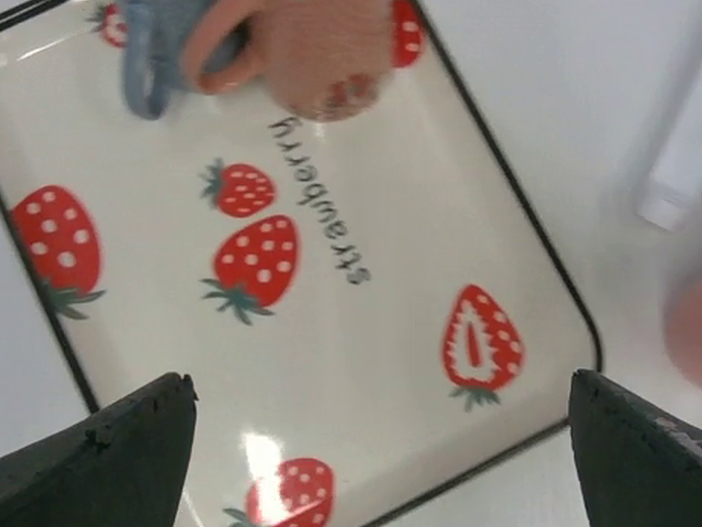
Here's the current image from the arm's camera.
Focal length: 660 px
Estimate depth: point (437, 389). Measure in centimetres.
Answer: 36.1 centimetres or so.
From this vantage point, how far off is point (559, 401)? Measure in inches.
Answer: Somewhere near 14.0 inches.
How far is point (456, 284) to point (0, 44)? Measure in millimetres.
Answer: approx 298 millimetres
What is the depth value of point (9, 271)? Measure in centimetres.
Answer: Roughly 38.3 centimetres.
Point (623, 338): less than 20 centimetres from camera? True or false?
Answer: false
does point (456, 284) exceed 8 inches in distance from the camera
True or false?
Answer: true
